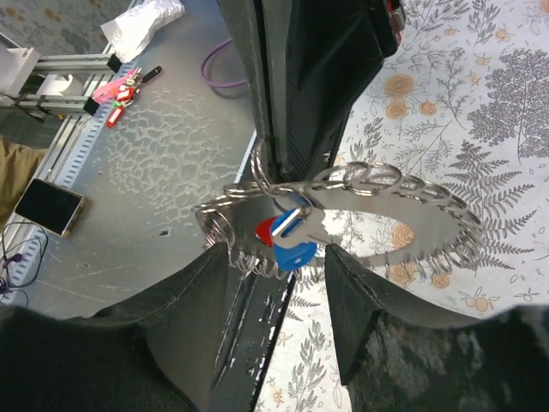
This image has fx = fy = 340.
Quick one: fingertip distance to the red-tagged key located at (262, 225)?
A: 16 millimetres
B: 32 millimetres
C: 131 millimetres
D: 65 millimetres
A

